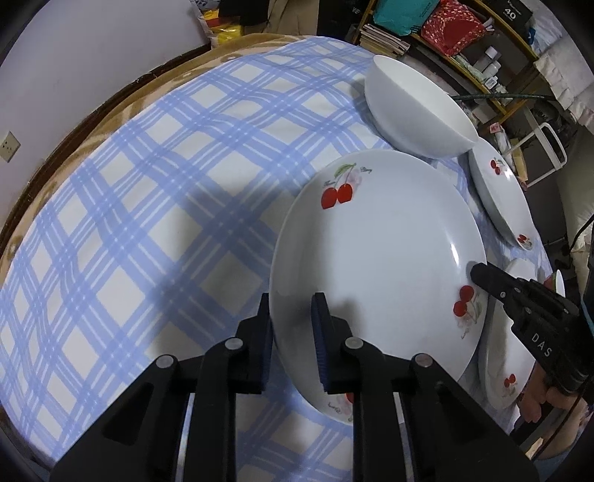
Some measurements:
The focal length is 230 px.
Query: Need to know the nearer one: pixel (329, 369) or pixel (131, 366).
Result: Going with pixel (329, 369).
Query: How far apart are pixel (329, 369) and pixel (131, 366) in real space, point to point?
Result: roughly 11.8 cm
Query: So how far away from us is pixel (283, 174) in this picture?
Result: 15.6 cm or so.
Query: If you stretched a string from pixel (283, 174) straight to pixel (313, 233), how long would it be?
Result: ~5.5 cm
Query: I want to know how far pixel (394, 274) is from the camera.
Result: It's 14.1 cm away.
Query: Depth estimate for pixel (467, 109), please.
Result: Roughly 61.7 cm from the viewpoint.
